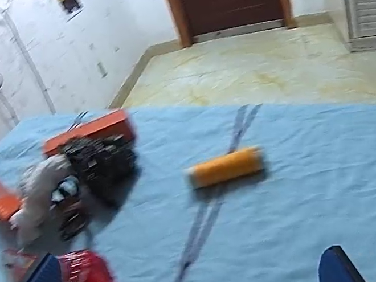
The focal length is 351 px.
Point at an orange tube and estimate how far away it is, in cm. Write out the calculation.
Pixel: (225, 167)
Endpoints: (188, 178), (263, 157)
Apparent span = √((263 − 188)² + (178 − 157)²) = 78 px
True span ≈ 5.5 cm
Depth = focal length × true span ÷ apparent span = 351 × 5.5 ÷ 78 = 24.8 cm
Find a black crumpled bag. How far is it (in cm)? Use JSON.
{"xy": [103, 166], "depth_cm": 26.4}
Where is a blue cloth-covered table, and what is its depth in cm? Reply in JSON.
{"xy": [357, 205], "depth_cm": 19.8}
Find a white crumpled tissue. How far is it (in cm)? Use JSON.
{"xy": [40, 191], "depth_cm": 24.6}
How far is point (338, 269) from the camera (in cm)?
9.9
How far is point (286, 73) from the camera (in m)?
1.916
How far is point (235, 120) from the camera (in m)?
0.306
